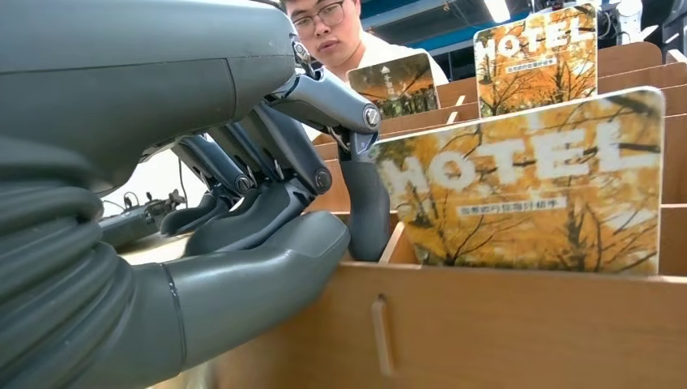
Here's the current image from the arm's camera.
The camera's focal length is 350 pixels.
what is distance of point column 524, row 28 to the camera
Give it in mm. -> About 176 mm
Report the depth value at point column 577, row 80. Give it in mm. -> About 168 mm
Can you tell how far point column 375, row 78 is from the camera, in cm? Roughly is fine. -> About 22 cm
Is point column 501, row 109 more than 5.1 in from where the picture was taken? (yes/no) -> Yes
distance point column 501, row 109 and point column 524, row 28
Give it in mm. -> About 40 mm
